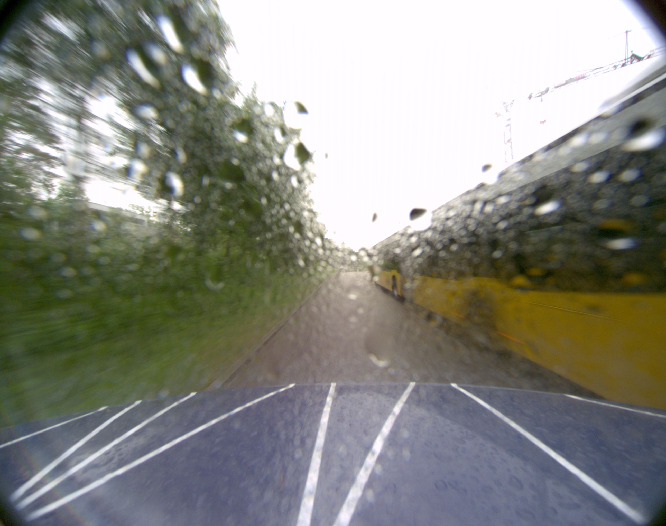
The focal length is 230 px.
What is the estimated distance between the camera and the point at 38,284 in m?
5.07

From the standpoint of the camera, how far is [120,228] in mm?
22485

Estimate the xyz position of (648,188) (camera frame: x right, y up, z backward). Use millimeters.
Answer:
(4064, 999, -3023)

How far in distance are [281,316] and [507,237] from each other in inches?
265

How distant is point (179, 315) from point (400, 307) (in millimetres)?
6885

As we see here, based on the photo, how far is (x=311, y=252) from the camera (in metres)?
24.3

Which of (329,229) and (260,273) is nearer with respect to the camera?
(260,273)

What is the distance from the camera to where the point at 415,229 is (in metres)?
6.88

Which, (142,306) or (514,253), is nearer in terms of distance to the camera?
(142,306)

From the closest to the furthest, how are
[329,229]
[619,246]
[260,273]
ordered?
[619,246]
[260,273]
[329,229]

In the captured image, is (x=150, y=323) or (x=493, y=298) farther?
(x=150, y=323)

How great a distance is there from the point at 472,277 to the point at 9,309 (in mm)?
8131

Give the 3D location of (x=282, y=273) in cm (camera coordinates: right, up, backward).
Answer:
(-459, -70, -2067)

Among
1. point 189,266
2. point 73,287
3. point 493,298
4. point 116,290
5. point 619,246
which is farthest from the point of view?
point 189,266

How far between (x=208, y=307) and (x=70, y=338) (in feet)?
9.52

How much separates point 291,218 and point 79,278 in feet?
22.9

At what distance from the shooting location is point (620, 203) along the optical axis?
175cm

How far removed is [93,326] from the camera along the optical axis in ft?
13.1

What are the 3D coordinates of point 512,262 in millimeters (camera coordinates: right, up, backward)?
(4649, 92, -6100)

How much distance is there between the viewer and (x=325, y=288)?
16.4m

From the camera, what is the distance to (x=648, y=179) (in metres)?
2.99

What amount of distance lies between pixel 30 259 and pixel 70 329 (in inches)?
98.1

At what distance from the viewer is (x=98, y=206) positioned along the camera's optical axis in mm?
41668
